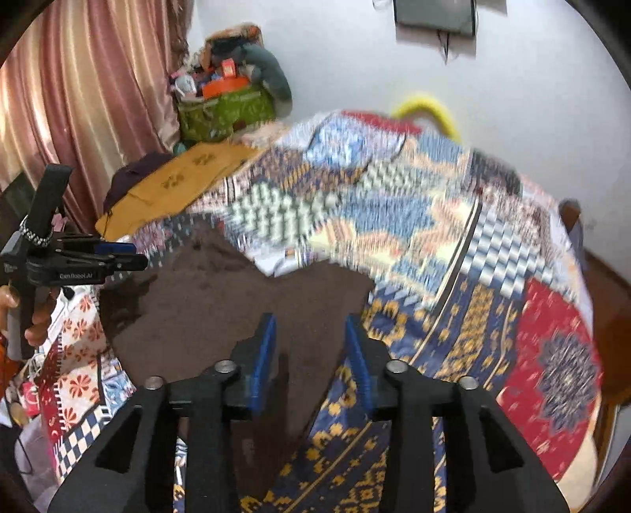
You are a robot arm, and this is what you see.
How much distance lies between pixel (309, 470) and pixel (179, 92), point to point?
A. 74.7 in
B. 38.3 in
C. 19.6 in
A
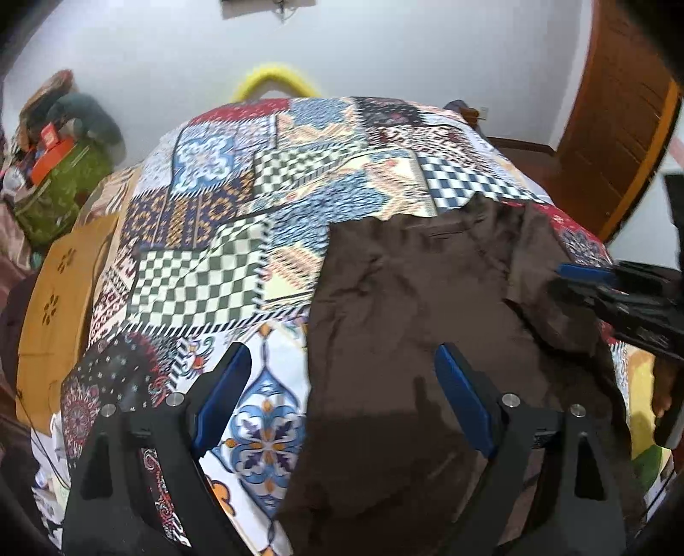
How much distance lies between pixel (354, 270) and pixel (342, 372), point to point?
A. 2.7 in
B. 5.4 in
A
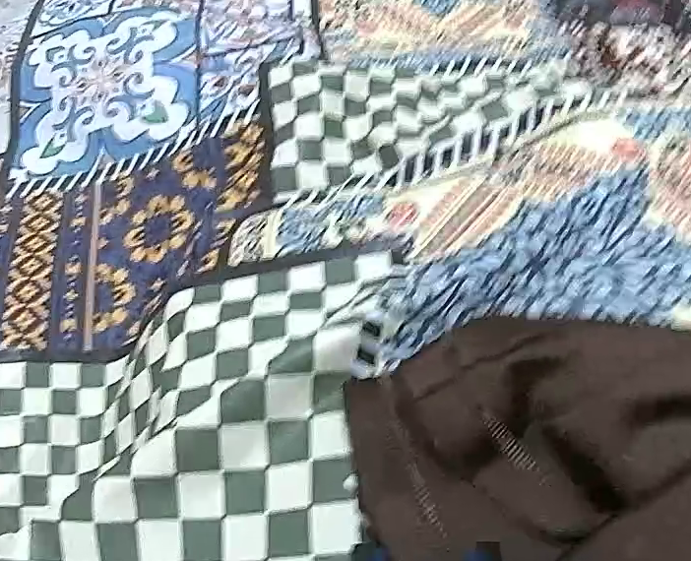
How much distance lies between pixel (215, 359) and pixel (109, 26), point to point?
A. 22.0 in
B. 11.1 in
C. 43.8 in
B
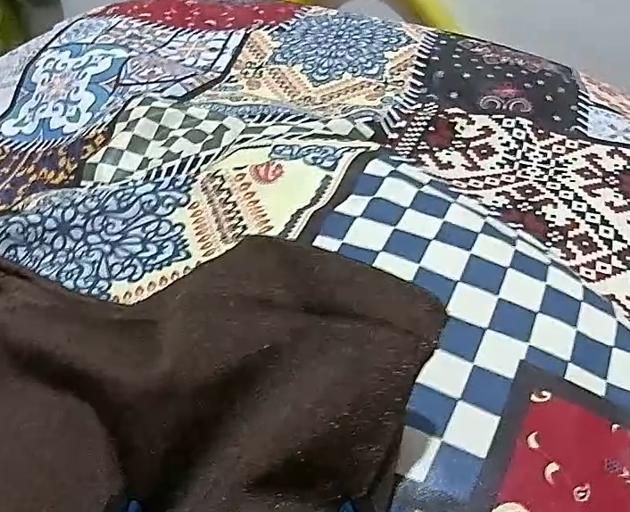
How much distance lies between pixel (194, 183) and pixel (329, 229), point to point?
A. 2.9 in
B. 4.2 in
A
